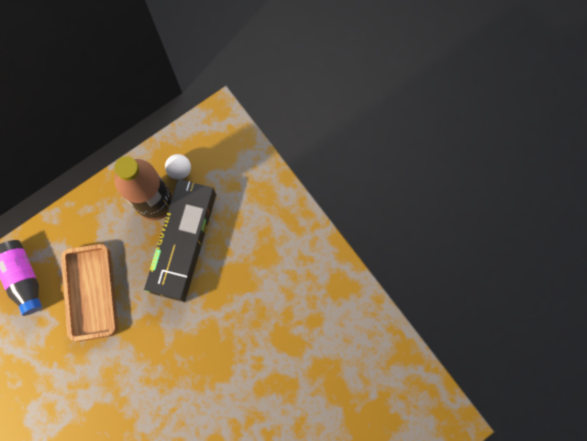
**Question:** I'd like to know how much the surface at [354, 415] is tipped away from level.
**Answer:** 0 deg

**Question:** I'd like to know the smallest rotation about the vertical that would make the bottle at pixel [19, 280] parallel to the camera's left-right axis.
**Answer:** 63 deg

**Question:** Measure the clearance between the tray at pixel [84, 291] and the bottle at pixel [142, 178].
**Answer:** 7 centimetres

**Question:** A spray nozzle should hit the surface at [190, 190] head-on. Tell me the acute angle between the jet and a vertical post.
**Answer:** 0 deg

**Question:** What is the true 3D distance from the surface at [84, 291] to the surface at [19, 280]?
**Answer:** 9 centimetres

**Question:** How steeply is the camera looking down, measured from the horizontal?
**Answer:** 77 deg

